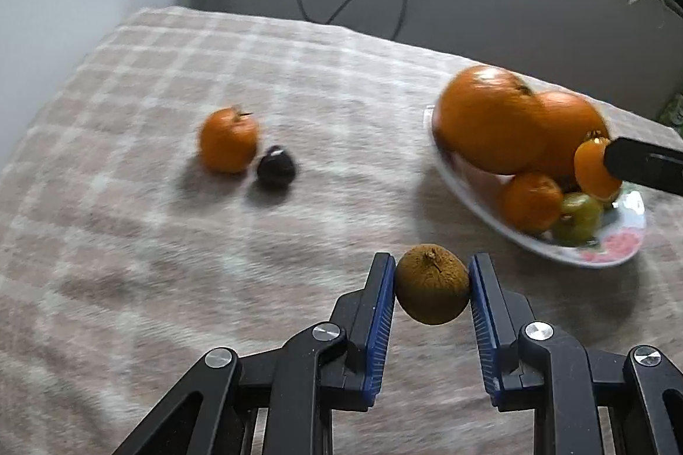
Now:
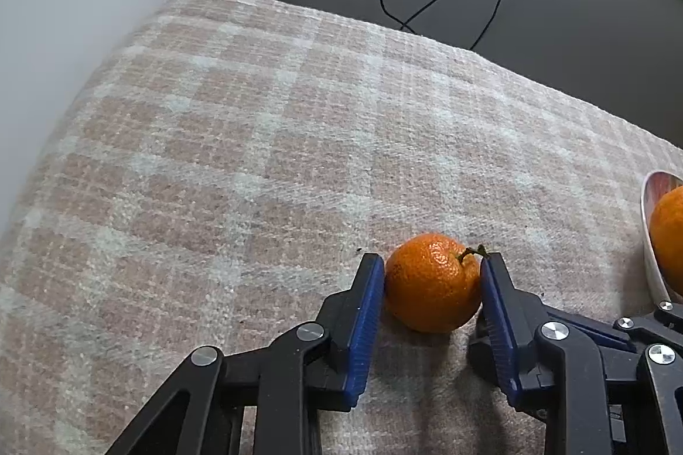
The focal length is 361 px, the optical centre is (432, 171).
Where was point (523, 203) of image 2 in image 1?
[336, 111]
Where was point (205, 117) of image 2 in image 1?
[134, 76]
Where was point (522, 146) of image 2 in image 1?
[353, 79]
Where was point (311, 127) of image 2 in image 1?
[193, 75]
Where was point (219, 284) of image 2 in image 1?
[119, 146]
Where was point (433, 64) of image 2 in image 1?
[297, 36]
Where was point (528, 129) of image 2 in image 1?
[366, 70]
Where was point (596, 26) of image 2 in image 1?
[504, 3]
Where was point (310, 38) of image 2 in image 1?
[210, 30]
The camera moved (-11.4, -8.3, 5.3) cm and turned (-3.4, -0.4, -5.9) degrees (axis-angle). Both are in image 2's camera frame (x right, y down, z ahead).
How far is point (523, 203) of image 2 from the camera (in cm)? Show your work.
In image 1: (336, 111)
Lens distortion: small
Without the rotation = (336, 111) rotated by (3.4, 0.4, 5.9) degrees = (345, 79)
Shift in x = 345 - 523 = -178 px
Pixels from centre = 345 - 432 = -87 px
Depth = (focal length * move right - pixels from centre * move ahead) / shift = (361 * (-11.4) - (-87) * 5.3) / (-178) = (-4115.4 - (-461.1)) / (-178) = -3654.3 / (-178) = 20.5 cm
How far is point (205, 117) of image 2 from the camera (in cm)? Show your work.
In image 1: (134, 76)
Lens distortion: too large to triangulate
Estimated depth: about 14.5 cm
